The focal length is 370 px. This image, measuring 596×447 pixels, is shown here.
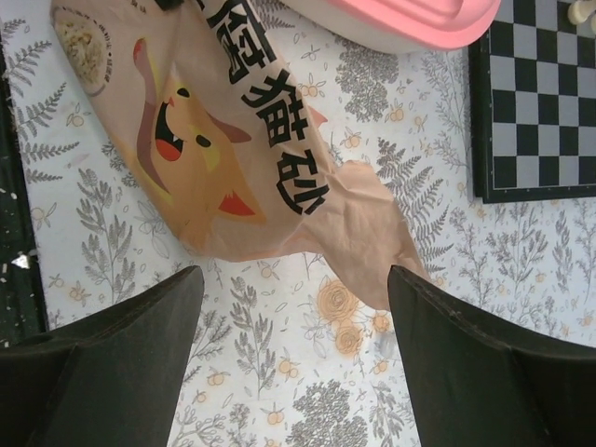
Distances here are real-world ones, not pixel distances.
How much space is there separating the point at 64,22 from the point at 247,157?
5.89 inches

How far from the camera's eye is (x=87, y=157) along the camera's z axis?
270 mm

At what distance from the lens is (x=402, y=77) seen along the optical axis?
0.369 m

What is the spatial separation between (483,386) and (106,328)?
3.25 inches

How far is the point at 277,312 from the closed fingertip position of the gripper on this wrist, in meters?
0.189

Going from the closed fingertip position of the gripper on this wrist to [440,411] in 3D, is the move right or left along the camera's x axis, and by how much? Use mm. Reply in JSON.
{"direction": "right", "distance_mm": 39}

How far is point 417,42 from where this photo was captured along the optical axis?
11.00 inches

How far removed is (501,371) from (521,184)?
408mm

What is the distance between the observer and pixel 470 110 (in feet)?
1.321

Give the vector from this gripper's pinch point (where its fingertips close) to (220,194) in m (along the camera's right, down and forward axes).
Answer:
(-0.040, -0.037, 0.045)

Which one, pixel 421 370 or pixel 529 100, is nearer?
pixel 421 370

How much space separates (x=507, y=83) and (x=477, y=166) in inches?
3.75

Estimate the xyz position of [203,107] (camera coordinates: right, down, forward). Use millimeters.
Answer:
(-47, -59, 179)

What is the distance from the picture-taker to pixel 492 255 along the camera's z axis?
422mm

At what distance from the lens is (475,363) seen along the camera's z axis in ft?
0.252

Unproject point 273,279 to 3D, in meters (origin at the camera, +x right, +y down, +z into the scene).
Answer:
(-0.022, 0.046, 0.326)

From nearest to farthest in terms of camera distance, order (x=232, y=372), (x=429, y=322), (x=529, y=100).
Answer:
1. (x=429, y=322)
2. (x=232, y=372)
3. (x=529, y=100)

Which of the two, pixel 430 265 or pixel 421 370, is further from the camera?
pixel 430 265

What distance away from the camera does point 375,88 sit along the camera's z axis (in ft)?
1.175

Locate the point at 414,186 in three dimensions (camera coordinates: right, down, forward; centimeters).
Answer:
(12.1, -4.2, 37.9)

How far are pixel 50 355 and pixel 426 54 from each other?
0.417 meters

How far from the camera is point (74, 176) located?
0.267 meters

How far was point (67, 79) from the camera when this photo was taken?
0.864 ft

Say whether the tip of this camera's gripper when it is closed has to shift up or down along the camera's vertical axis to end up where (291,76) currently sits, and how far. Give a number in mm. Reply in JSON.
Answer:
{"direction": "up", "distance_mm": 75}

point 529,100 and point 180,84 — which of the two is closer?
point 180,84

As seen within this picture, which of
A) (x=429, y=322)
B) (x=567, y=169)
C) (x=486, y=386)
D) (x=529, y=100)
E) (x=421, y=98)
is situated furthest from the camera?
(x=567, y=169)

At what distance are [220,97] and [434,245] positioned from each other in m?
0.299
